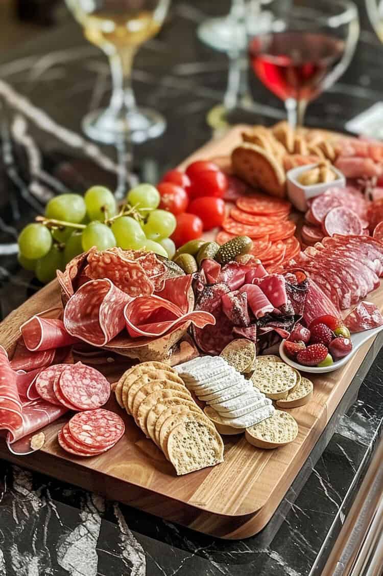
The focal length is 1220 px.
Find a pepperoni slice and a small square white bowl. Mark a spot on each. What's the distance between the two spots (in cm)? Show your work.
Pepperoni slice: pixel (96, 428), depth ~ 104.3 cm
Small square white bowl: pixel (309, 191), depth ~ 133.9 cm
Offset in the image plane ~ 30.9 cm
Depth offset = 133.9 - 104.3 = 29.6 cm
Straight-line distance = sqrt(offset in the image plane**2 + depth offset**2) = sqrt(30.9**2 + 29.6**2) = 42.8 cm
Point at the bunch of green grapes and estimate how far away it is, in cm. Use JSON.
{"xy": [94, 228], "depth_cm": 121.7}
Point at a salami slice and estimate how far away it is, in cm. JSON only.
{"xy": [96, 312], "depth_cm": 112.8}
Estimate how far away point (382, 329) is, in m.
1.142
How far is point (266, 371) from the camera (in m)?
1.084
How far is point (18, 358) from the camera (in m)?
1.122
